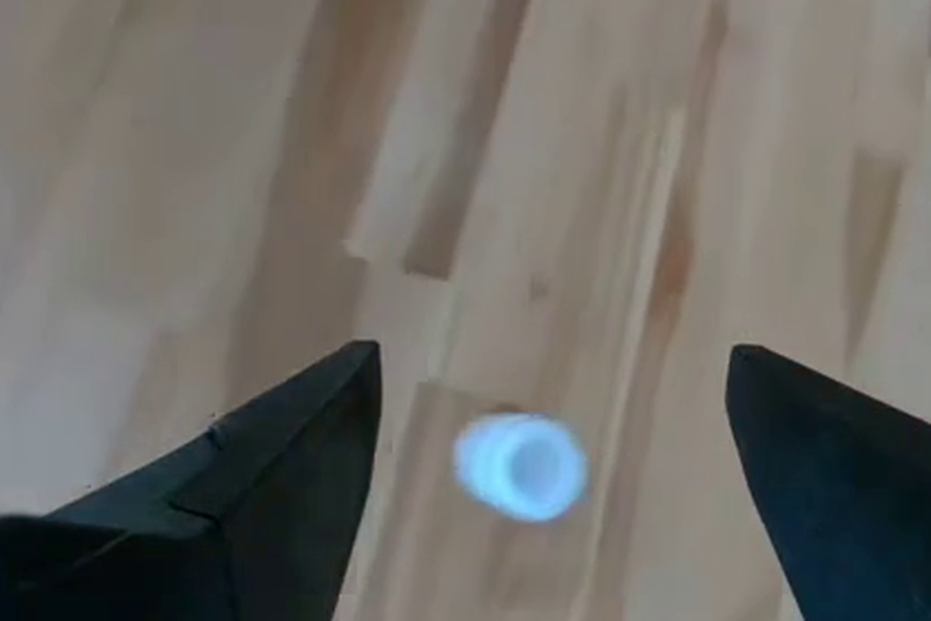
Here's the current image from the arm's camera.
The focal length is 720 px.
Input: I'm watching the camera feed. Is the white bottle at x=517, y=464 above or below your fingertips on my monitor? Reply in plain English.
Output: In the frame, the white bottle at x=517, y=464 is below the fingertips.
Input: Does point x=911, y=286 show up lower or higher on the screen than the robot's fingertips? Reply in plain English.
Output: Point x=911, y=286 is higher in the image.
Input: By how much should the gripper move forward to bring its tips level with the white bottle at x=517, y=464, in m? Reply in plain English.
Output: The forward distance from the fingertips along the gripper's pointing direction to the white bottle at x=517, y=464 is 0.109 meters.
